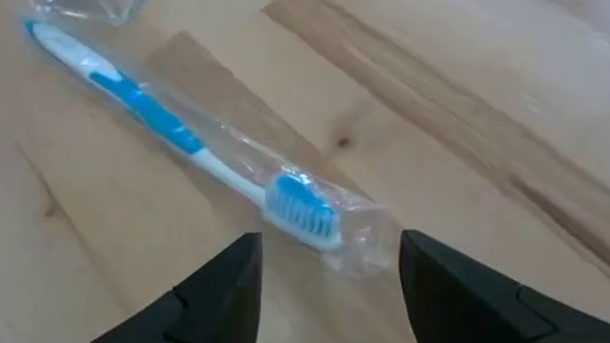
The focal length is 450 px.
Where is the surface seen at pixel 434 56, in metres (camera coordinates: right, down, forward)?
(0.052, -0.046, 0.182)

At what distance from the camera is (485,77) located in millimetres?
176

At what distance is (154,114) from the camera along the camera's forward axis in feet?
0.607

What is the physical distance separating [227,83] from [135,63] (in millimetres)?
46

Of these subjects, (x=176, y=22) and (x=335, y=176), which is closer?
(x=335, y=176)

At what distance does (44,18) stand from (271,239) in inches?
6.41

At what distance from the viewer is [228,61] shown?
0.194 m

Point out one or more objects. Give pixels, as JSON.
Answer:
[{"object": "clear wrapper", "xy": [205, 142]}]

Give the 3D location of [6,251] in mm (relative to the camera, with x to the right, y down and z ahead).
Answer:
(-118, 32, 172)

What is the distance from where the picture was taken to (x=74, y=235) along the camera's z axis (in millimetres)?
171

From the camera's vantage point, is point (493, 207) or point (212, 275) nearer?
point (212, 275)

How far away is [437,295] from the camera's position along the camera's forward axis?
3.33 inches

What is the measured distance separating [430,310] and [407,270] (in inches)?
0.53

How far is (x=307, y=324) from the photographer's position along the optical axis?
14.9 centimetres

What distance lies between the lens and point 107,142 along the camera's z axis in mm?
185

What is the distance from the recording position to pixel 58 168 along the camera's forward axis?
18.4 cm

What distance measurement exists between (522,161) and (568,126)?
0.072ft

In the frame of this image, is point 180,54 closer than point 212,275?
No
